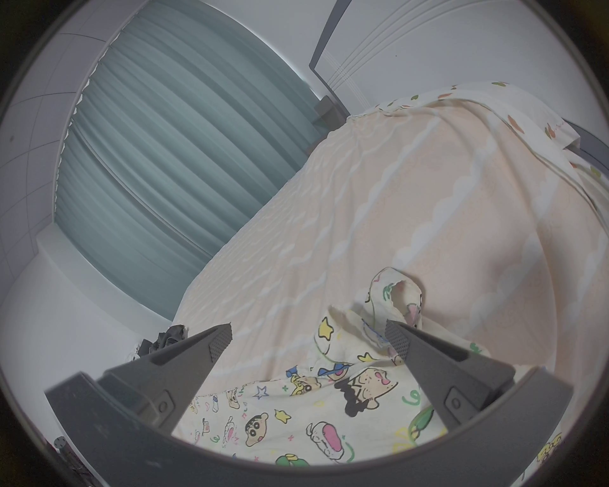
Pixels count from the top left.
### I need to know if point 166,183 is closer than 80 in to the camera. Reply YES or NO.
YES

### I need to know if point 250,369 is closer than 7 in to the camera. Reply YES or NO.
NO

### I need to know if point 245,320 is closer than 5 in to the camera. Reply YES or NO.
NO

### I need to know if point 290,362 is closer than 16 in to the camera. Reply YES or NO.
YES

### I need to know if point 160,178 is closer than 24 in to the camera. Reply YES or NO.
NO

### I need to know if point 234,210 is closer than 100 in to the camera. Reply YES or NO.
YES

